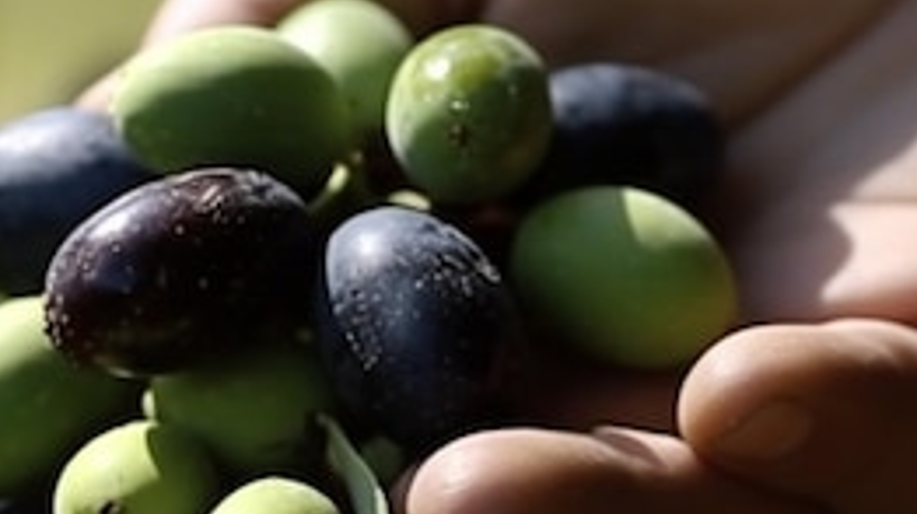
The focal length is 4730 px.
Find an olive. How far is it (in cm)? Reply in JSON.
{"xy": [180, 270], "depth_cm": 41.6}
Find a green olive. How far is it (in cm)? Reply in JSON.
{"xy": [232, 106], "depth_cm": 43.7}
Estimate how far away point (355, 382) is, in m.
0.42
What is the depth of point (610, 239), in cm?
44.2
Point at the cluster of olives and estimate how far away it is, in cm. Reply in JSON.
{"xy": [257, 330], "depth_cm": 43.0}
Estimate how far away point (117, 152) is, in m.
0.45
